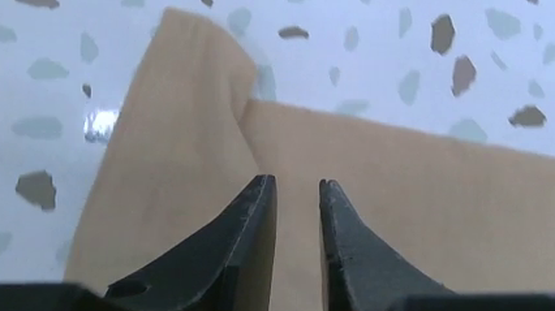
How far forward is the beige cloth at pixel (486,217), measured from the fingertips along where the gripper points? 0.043 m
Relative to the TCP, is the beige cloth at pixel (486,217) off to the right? yes
